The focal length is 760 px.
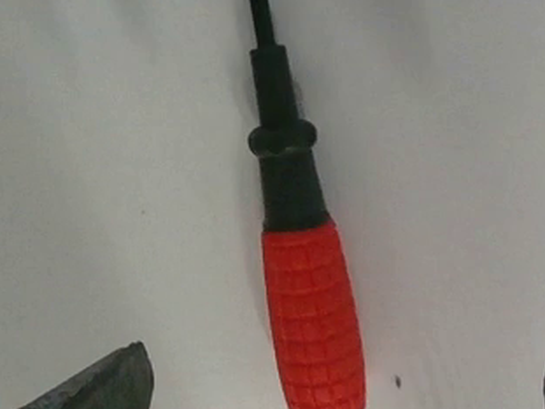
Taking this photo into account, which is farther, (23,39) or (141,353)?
(23,39)

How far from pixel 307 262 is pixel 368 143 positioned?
0.034 meters

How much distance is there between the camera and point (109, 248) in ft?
0.676

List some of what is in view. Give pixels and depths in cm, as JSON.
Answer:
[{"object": "red handle", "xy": [314, 329], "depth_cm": 18.0}]

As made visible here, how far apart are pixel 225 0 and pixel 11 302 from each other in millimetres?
102

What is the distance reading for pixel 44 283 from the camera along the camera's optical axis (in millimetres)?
212

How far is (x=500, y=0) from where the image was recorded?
17.2 cm

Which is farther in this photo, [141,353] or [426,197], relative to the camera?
[426,197]

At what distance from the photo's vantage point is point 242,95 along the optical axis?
0.617ft

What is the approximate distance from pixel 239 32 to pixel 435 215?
6.5 centimetres

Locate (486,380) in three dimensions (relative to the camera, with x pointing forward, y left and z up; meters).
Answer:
(0.203, -0.060, -0.049)

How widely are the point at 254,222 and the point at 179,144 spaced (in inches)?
1.06

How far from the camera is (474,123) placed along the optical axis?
0.181 m

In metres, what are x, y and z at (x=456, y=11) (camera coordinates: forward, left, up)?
(0.174, -0.043, 0.044)

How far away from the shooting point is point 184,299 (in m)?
0.208

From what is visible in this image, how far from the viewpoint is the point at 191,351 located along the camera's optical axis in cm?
21.3

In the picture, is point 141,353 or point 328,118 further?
point 328,118

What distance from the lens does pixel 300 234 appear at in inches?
7.00
